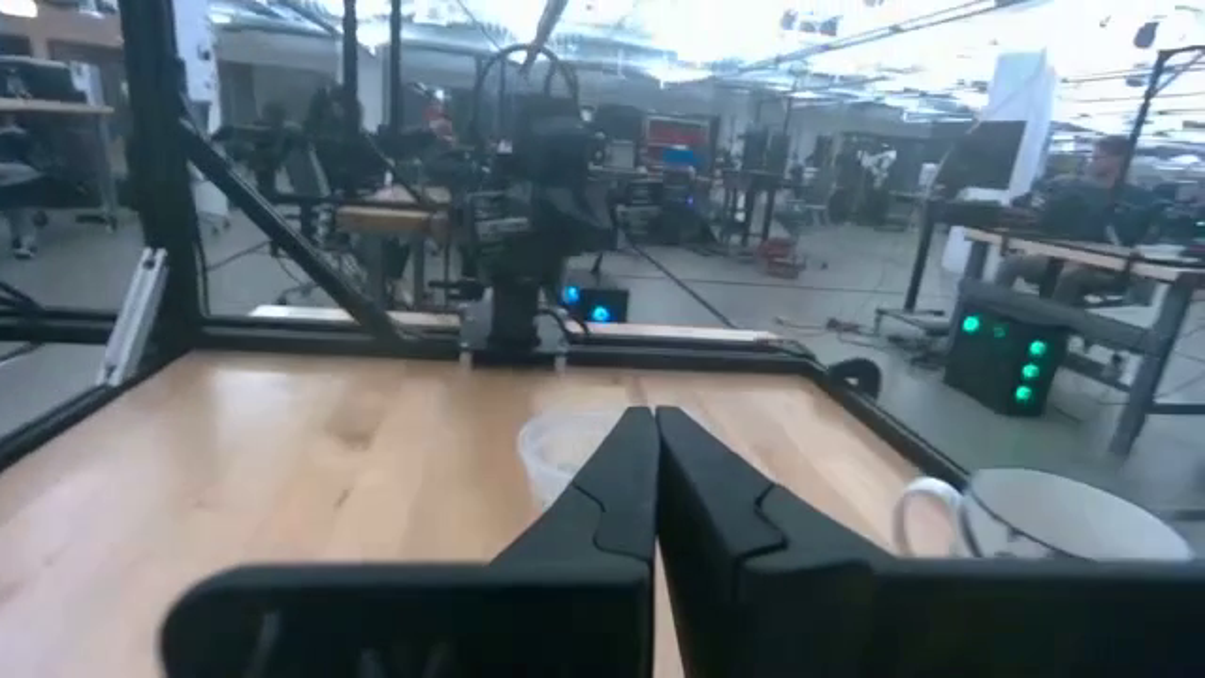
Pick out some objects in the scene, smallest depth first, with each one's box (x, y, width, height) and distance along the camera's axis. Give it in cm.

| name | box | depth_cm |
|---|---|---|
| white mug | [892, 469, 302, 92] | 27.8 |
| wooden workbench | [0, 354, 917, 324] | 44.8 |
| clear plastic cup | [518, 409, 105, 99] | 45.5 |
| wooden workbench | [337, 186, 113, 49] | 184.1 |
| wooden workbench | [964, 228, 241, 54] | 286.4 |
| black computer tower | [943, 305, 125, 111] | 316.9 |
| computer monitor | [938, 121, 88, 69] | 381.0 |

